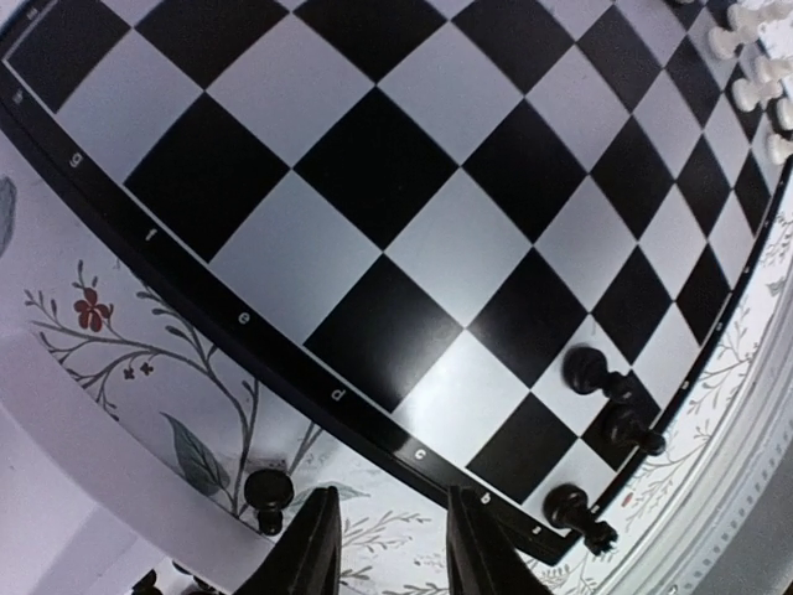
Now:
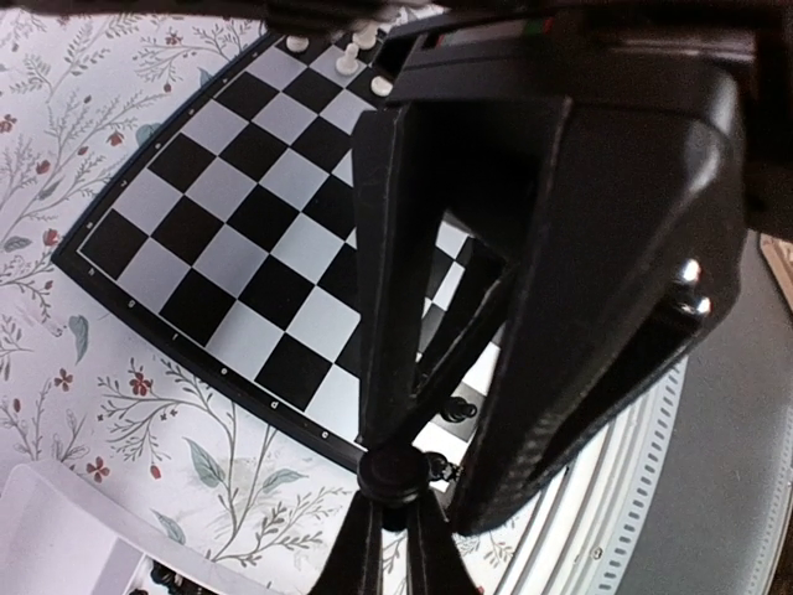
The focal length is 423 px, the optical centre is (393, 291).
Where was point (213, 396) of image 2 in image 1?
[219, 353]
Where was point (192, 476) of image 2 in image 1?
[174, 474]
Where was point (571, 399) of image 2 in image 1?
on the gripper
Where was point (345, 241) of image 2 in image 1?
[523, 95]
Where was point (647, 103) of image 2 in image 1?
moved
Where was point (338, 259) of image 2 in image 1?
[509, 126]
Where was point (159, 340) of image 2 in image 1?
[118, 238]
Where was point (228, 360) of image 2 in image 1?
[254, 297]
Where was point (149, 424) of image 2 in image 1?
[104, 382]
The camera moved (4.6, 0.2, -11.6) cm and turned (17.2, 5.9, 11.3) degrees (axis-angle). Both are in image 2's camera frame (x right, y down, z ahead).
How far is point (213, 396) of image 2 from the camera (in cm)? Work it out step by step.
Match in image 1: (219, 353)
Lens distortion: too large to triangulate
Estimated depth ≈ 21.7 cm
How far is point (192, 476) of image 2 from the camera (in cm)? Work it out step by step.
Match in image 1: (174, 474)
Lens distortion: too large to triangulate
Estimated depth ≈ 20.2 cm
